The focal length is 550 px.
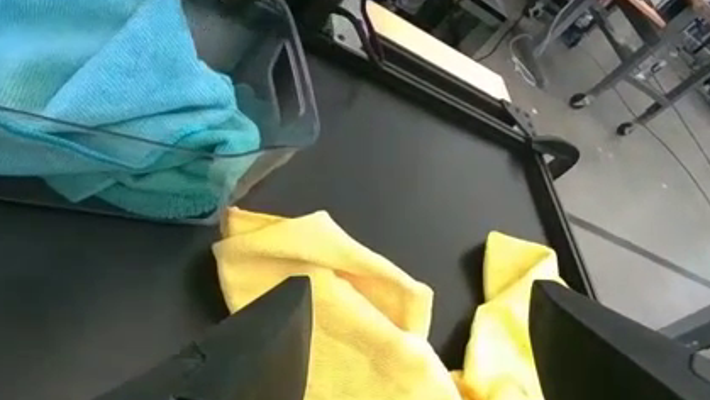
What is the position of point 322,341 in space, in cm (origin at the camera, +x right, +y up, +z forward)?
(-1.9, -8.5, 33.0)

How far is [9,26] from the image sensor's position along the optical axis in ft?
0.908

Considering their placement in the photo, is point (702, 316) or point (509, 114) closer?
point (509, 114)

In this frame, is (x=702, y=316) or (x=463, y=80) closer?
(x=463, y=80)

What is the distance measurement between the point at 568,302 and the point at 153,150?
0.267 meters

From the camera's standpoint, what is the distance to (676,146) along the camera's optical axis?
185.17 inches

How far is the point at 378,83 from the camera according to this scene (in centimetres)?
65.3

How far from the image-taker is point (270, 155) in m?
0.325

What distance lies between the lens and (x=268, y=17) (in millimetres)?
411

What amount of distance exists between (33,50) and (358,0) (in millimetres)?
441

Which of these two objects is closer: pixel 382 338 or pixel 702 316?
pixel 382 338

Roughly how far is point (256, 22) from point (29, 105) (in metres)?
0.182

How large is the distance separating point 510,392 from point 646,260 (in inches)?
119.58

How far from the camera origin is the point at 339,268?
33.5cm

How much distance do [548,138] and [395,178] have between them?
0.313 metres

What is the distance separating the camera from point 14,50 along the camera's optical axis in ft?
0.910

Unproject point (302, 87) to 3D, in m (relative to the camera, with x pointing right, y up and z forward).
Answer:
(-0.036, 0.078, 0.379)

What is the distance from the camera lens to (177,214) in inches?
14.58

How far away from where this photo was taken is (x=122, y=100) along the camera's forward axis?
28.6cm

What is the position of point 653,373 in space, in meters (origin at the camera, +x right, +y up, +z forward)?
(0.037, -0.022, 0.066)

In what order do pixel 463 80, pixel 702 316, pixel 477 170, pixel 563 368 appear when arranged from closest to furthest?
pixel 563 368 → pixel 477 170 → pixel 463 80 → pixel 702 316

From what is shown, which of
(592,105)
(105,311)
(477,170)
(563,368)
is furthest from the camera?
(592,105)

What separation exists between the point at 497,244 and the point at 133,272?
0.340 m
